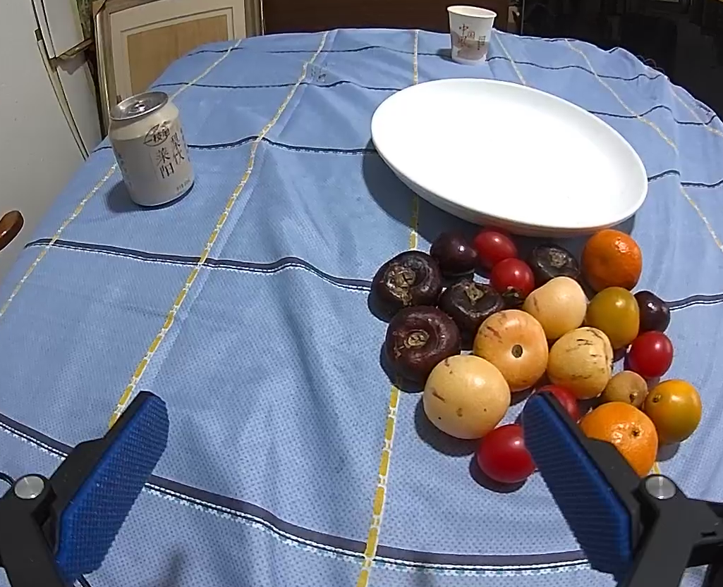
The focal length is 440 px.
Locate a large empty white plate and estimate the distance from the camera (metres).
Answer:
[506,149], 0.386 metres

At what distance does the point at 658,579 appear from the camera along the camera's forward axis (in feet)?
0.142

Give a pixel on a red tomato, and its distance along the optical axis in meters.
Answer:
[504,452], 0.186 meters

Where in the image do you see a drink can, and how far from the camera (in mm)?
[150, 149], 309 mm

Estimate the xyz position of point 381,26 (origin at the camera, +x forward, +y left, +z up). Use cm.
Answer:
(123.8, -7.5, 88.0)

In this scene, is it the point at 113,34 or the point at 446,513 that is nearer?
the point at 446,513

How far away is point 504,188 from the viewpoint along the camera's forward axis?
34.5 cm

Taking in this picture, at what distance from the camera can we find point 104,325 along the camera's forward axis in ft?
0.855

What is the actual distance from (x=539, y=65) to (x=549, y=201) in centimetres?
40.5

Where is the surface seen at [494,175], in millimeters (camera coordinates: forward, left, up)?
(357, -116, 102)

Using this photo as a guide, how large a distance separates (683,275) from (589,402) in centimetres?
17.2

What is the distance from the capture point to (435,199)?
302 millimetres

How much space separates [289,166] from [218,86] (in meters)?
0.258

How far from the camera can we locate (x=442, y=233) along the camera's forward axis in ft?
0.944

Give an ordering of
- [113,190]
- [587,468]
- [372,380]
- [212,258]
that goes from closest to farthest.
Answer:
[587,468] < [372,380] < [212,258] < [113,190]

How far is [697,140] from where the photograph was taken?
0.436 m

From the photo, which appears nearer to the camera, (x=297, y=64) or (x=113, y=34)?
(x=297, y=64)

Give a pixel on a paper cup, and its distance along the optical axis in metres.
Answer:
[470,34], 0.530 metres

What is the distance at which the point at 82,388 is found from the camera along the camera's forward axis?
22.6 centimetres

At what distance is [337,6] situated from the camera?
1.195 m

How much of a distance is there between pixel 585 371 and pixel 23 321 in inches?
14.81
